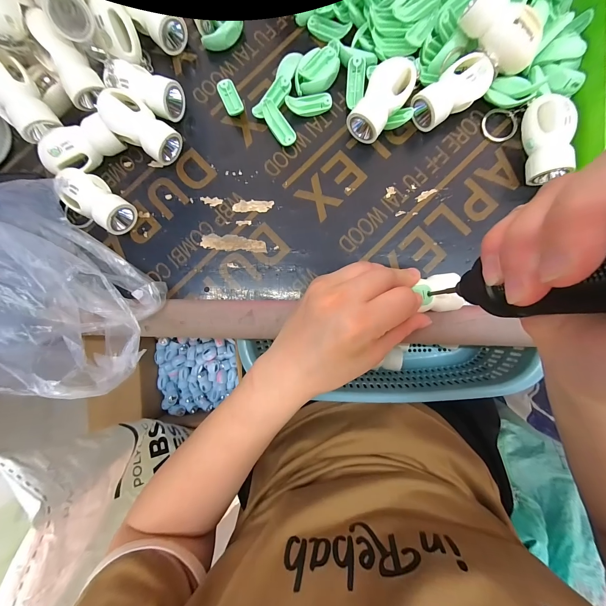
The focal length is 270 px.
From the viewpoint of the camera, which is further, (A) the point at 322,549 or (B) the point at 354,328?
(A) the point at 322,549

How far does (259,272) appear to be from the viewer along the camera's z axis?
0.241m

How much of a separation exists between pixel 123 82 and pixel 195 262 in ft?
0.517

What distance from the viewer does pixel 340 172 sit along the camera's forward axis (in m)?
0.243

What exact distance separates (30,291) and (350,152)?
0.257m

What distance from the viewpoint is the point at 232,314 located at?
0.231 m

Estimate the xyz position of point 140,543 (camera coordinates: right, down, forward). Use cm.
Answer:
(-13.1, 19.4, 21.6)

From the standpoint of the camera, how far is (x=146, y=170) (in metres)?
0.250

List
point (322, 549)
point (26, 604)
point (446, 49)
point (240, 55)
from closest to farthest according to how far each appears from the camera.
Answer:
point (322, 549) → point (446, 49) → point (240, 55) → point (26, 604)

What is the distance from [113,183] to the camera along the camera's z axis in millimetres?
248

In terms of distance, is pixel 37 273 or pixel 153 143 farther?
pixel 153 143

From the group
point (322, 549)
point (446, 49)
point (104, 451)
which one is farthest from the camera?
point (104, 451)

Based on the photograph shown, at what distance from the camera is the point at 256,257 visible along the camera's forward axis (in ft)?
0.791

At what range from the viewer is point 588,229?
78 millimetres

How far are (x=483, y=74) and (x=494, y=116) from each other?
40mm

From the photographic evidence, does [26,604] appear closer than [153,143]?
No

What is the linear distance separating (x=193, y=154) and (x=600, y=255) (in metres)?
0.282

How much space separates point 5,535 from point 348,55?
815 millimetres

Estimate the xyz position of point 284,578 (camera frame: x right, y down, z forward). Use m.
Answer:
(-0.012, 0.178, 0.173)

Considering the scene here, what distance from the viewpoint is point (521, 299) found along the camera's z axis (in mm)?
98

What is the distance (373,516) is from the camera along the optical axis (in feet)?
0.723

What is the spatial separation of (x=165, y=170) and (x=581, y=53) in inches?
14.05

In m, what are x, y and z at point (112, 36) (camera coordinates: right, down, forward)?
(-0.161, -0.225, 0.226)
